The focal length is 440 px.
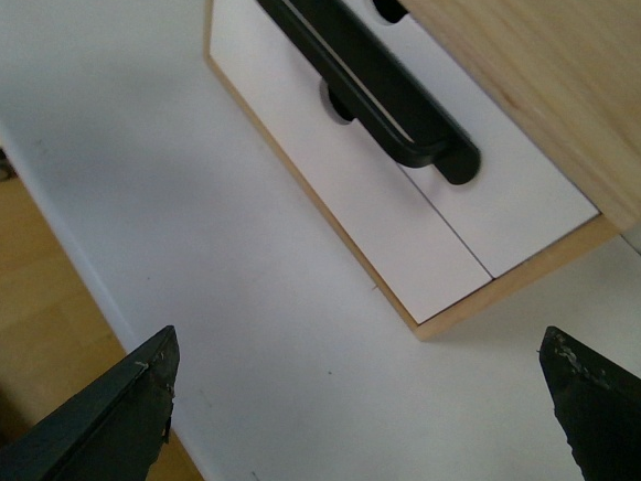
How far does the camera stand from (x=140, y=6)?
0.459m

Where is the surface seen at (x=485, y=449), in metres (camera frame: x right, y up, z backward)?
(0.129, -0.164, -0.342)

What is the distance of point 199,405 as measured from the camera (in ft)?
0.982

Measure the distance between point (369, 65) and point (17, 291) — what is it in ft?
3.340

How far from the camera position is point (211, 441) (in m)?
0.291

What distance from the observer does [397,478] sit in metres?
0.315

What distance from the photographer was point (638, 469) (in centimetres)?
7.5

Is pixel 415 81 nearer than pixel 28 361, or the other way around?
pixel 415 81

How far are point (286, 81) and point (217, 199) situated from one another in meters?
0.114

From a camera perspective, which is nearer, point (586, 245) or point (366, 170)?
point (586, 245)

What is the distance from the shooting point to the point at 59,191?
342 millimetres

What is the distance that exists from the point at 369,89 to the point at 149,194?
0.689 feet

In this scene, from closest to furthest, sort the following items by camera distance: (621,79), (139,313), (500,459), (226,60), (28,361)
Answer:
(621,79) → (139,313) → (500,459) → (226,60) → (28,361)

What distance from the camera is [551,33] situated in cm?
24.0

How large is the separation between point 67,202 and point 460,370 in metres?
0.345

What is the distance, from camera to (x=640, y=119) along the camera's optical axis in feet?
0.736

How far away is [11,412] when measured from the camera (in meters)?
0.868

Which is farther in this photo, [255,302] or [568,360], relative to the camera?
[255,302]

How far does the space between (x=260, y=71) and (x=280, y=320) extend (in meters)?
0.207

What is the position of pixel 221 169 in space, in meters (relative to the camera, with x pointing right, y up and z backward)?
(-0.089, 0.064, -0.392)

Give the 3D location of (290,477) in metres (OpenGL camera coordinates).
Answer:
(-0.020, -0.160, -0.295)

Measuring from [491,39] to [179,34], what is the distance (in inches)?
13.74

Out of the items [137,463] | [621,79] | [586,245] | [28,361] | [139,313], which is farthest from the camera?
[28,361]
